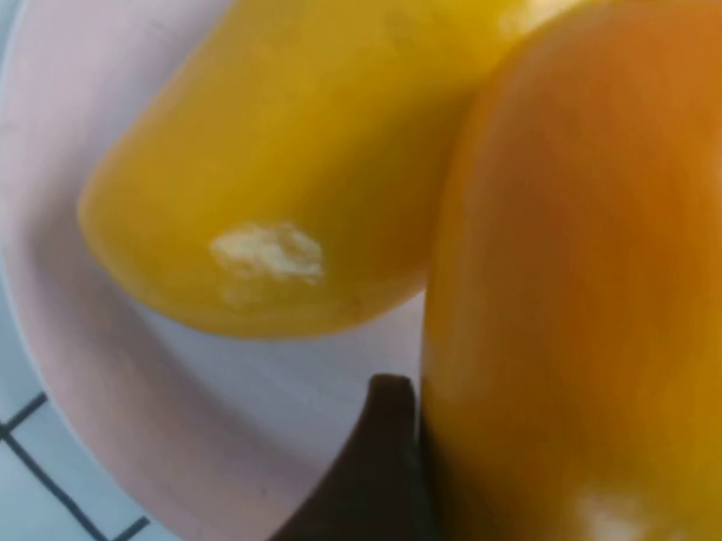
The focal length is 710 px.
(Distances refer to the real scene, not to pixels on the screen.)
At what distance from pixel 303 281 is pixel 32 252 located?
7.3 cm

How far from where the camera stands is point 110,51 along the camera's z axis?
164mm

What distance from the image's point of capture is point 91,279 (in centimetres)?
17.0

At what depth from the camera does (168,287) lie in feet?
0.432

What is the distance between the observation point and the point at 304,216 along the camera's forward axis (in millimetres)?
121

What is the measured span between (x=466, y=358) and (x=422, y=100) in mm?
47

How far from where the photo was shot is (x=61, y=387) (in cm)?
16.1

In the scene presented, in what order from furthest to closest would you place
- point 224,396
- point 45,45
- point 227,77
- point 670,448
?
point 224,396 > point 45,45 > point 227,77 > point 670,448

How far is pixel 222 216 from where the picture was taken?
0.123 meters

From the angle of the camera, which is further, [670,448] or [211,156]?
[211,156]

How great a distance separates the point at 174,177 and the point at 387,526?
79 mm

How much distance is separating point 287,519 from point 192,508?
0.108 meters

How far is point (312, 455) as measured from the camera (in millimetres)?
179

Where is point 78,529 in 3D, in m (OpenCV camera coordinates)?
(-0.074, 0.068, 0.187)

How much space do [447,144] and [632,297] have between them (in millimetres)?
50

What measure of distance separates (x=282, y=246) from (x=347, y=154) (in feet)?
0.065

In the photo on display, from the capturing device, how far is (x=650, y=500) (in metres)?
0.076

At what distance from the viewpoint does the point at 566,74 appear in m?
0.084

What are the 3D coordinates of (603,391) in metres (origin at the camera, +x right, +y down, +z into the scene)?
(0.025, 0.013, 0.076)

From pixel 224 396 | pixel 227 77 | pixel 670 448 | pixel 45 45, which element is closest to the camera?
pixel 670 448

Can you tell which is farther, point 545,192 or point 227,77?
point 227,77

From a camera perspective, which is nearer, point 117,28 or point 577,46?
point 577,46

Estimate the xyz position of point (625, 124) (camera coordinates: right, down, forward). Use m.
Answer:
(0.028, -0.016, 0.078)
